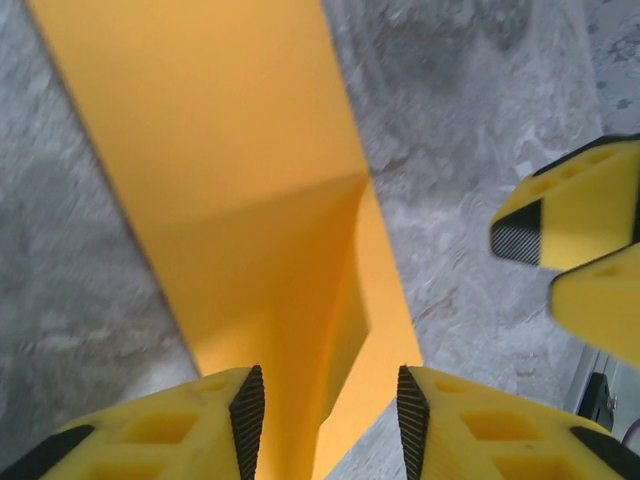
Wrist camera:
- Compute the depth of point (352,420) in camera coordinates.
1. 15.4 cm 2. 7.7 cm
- 1.
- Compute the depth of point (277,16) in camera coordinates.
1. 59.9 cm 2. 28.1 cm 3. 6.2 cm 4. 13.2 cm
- 4.
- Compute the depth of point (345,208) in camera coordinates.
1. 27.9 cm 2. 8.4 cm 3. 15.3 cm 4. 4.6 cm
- 3.
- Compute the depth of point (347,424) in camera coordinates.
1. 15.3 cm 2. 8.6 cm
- 1.
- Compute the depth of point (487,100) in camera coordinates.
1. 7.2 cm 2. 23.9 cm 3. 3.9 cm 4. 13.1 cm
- 2.
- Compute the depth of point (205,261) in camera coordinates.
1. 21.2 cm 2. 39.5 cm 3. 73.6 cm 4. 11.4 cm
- 4.
